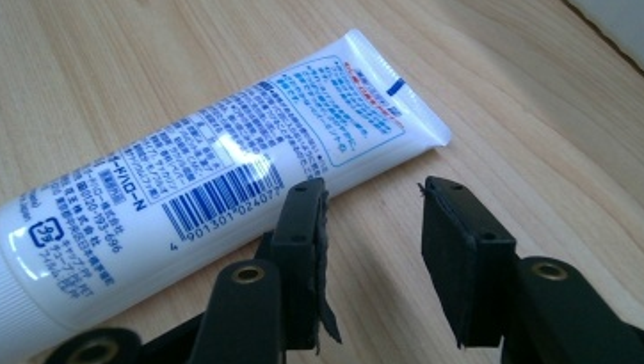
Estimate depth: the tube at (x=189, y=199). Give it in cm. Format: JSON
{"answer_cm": 11.5}
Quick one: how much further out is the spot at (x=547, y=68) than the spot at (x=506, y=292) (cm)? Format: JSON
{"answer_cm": 9.1}
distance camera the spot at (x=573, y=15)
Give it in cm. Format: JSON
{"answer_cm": 17.4}
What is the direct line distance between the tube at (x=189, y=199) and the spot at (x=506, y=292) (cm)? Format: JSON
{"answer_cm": 8.7}
